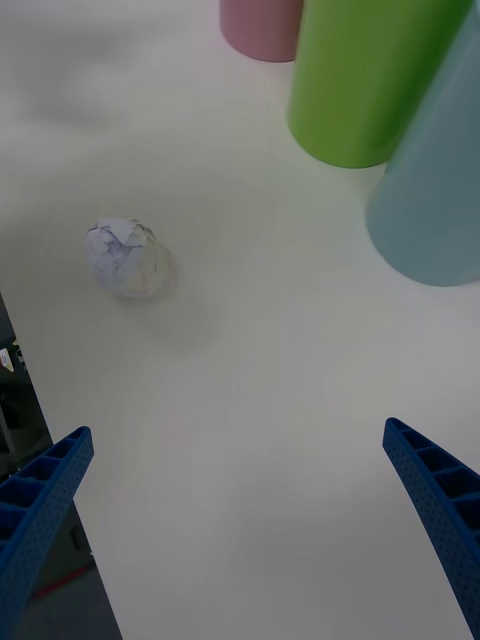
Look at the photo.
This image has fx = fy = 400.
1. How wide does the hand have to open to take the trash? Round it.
In reality, the trash is 8cm wide.
